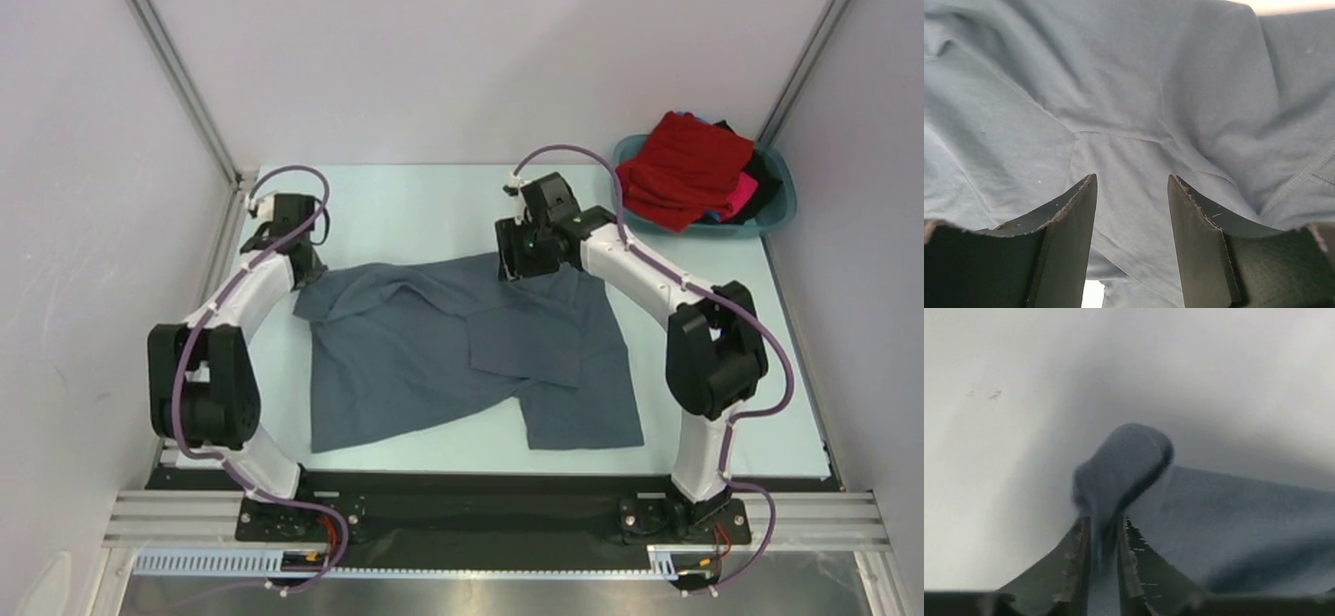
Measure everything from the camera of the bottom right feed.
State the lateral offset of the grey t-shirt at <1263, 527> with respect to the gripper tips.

8.9cm right or so.

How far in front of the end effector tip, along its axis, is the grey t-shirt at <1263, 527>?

About 3.6cm along the axis.

